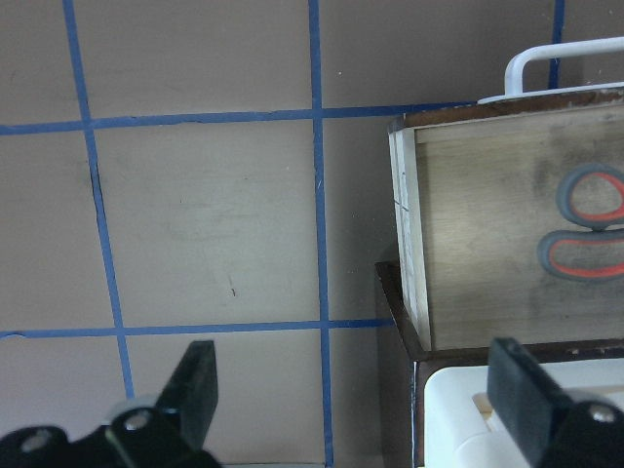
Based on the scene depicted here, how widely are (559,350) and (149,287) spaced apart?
41.3cm

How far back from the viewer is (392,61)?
0.457 meters

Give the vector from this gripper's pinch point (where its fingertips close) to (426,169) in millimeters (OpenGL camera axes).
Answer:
(74, 89, -205)

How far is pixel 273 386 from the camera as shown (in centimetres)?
54.7

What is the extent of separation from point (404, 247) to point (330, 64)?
21.3 cm

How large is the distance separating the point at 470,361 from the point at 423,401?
0.043 m

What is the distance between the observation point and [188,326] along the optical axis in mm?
529

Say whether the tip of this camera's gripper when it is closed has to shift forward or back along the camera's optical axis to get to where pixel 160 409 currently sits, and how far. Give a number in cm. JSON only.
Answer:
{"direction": "back", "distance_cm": 5.2}

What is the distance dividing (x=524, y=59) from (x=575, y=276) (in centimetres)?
18.2

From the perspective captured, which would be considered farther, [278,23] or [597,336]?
[278,23]

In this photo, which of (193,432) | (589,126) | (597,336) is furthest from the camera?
(597,336)

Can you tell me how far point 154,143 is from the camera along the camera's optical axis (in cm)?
47.9

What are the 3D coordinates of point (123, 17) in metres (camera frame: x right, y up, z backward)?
(-0.194, 0.213, -0.449)

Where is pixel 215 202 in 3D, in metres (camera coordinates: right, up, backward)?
(-0.112, 0.033, -0.493)

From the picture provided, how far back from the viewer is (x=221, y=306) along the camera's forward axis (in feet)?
1.715

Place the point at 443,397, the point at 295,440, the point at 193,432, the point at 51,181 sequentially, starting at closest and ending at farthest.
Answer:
the point at 193,432 < the point at 443,397 < the point at 51,181 < the point at 295,440

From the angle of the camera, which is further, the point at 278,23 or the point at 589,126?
the point at 278,23

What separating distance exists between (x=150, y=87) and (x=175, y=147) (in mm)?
65

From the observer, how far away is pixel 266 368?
54.1cm

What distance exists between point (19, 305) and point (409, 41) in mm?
520

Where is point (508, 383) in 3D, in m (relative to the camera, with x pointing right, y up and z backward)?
(0.053, -0.042, -0.127)

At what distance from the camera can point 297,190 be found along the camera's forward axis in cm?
49.0

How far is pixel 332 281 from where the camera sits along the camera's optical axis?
514 millimetres

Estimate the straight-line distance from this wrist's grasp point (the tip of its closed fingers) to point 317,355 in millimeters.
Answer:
392

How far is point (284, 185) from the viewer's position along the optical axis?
1.601 feet

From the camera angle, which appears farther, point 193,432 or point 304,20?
point 304,20

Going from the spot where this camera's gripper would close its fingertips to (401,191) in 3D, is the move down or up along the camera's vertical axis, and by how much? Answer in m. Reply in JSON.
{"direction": "up", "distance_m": 0.070}
